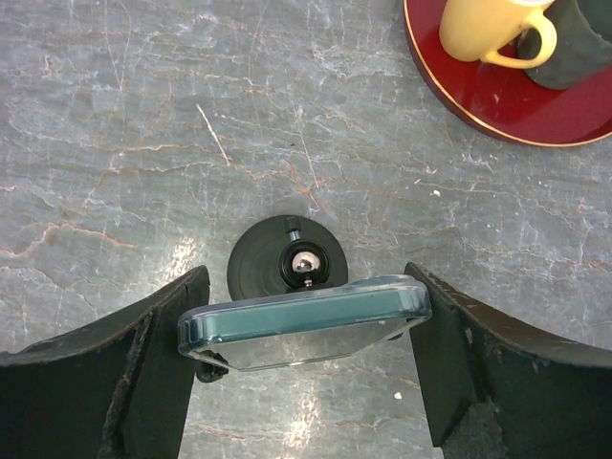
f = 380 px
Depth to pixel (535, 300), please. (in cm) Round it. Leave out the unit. 38
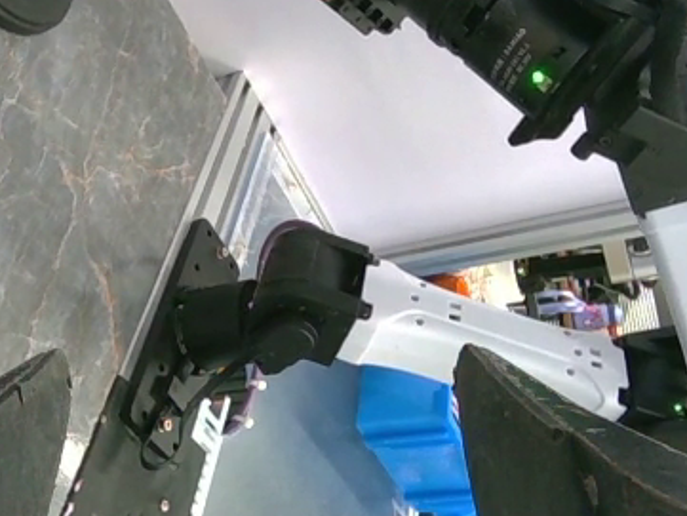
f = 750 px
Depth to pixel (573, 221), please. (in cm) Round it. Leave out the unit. 85
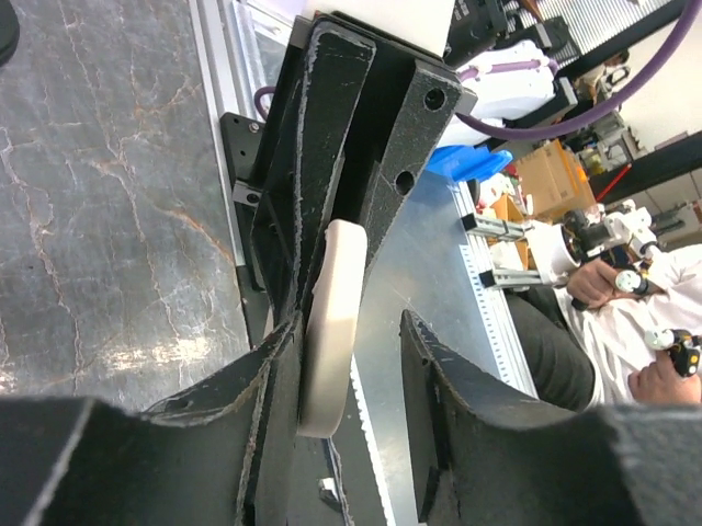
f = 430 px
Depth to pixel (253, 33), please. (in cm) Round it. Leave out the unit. 56
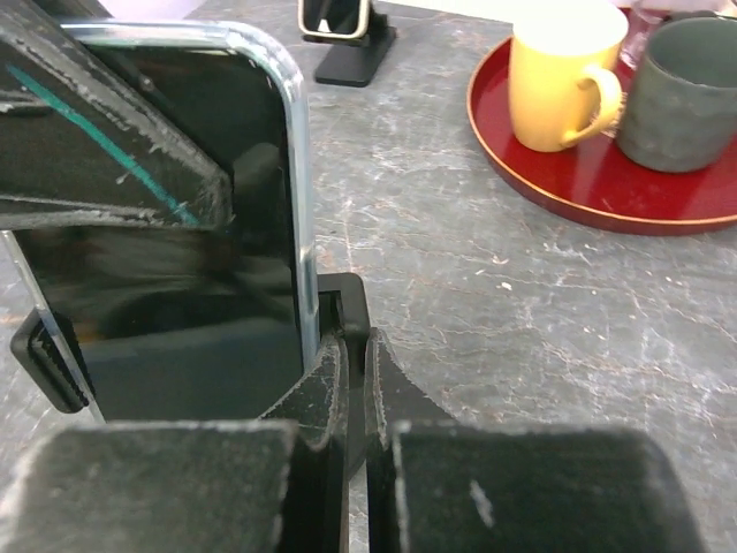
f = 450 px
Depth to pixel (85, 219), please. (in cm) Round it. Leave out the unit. 10
